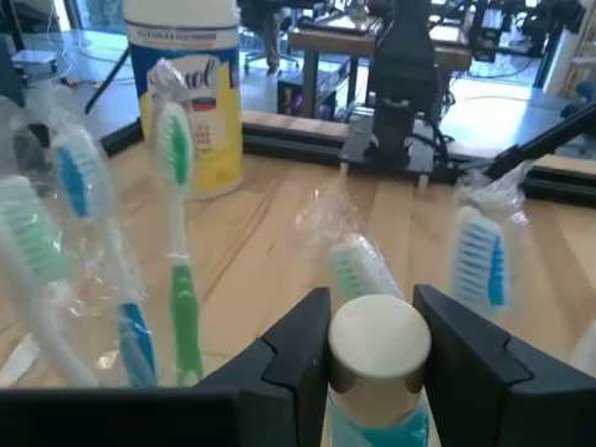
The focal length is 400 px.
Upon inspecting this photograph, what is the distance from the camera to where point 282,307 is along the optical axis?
33.2 centimetres

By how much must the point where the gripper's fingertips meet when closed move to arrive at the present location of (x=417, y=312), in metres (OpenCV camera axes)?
(0.007, 0.001, -0.015)

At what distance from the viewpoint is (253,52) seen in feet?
14.257

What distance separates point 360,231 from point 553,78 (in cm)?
446.7

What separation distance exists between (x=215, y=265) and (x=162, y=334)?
87mm

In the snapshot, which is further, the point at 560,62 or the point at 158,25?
the point at 560,62

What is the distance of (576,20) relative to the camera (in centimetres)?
145.0

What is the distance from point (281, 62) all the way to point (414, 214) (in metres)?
4.132

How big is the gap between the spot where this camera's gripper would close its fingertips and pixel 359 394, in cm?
3.0

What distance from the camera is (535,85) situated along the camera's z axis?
13.112 ft

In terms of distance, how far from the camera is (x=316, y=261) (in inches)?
15.16

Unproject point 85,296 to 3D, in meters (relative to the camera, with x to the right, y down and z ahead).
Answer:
(-0.063, 0.022, 0.126)

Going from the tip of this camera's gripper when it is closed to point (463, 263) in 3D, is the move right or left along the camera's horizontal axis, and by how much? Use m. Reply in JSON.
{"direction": "right", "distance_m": 0.028}

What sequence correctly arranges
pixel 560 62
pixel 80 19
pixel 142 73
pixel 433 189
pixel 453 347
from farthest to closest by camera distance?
1. pixel 80 19
2. pixel 560 62
3. pixel 433 189
4. pixel 142 73
5. pixel 453 347

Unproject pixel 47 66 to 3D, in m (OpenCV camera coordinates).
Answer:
(-2.186, -1.380, 3.749)

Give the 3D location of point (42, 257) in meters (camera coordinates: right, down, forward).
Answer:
(-0.065, 0.009, 0.110)

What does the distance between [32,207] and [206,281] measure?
0.834 feet

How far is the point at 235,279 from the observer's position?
14.18 inches

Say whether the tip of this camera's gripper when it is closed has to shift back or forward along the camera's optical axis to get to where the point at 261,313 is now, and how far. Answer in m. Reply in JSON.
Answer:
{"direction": "forward", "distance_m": 0.218}

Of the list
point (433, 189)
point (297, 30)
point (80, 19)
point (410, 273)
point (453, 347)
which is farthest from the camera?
point (80, 19)

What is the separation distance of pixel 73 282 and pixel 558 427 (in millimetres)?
120

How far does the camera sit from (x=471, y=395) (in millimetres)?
67

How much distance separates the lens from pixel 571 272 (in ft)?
1.236

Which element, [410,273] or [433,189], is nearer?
[410,273]

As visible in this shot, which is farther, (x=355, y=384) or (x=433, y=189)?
(x=433, y=189)

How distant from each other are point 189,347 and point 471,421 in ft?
0.459

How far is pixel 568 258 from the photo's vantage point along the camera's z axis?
0.395 meters
